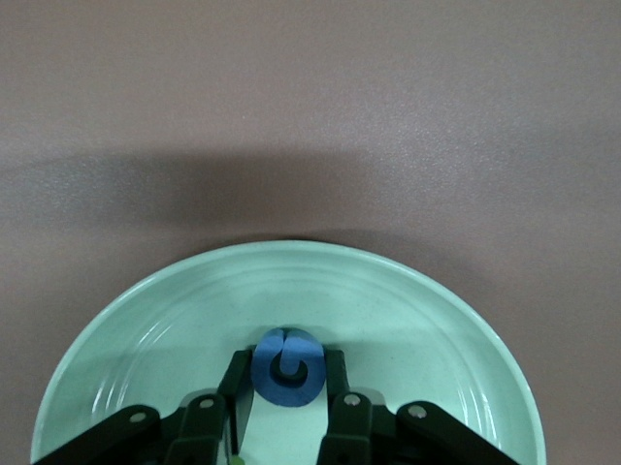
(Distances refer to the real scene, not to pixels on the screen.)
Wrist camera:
- dist pixel 103,415 to pixel 264,354: 7.4 cm
- measured depth of pixel 264,354: 14.5 cm
- pixel 433,407/pixel 597,73 closer to camera: pixel 433,407
- pixel 69,101 depth from viewpoint: 14.5 cm
- direct distance pixel 433,407–pixel 440,64: 12.1 cm
- pixel 103,415 depth: 15.3 cm
